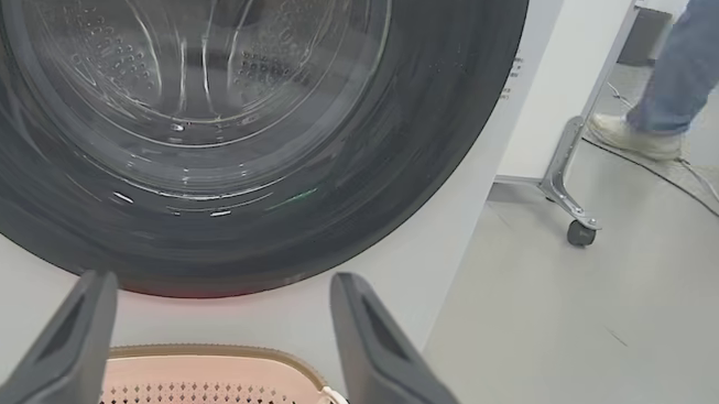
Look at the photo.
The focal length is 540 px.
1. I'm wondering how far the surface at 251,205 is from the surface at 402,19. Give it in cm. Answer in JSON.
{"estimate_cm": 18.9}
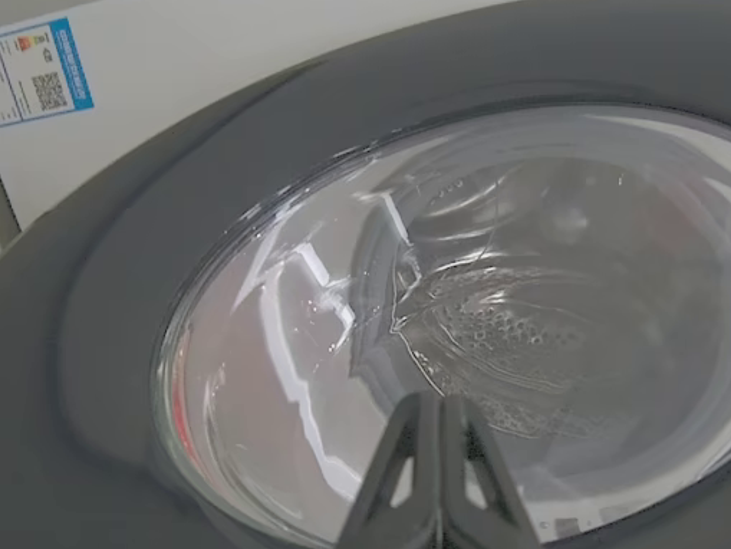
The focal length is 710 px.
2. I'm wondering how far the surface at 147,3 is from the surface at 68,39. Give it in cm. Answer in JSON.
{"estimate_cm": 6.9}
